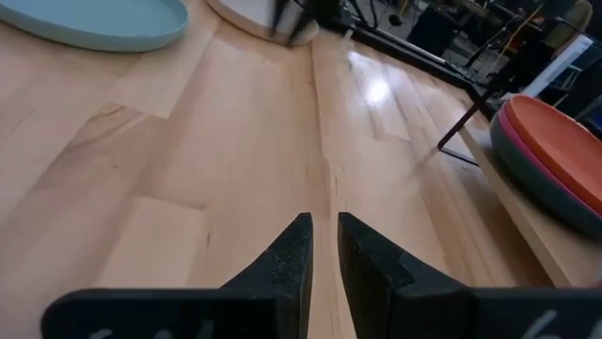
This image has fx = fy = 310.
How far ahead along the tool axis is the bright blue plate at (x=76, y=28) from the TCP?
0.168 m
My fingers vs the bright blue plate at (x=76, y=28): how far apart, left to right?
0.188 m to the left
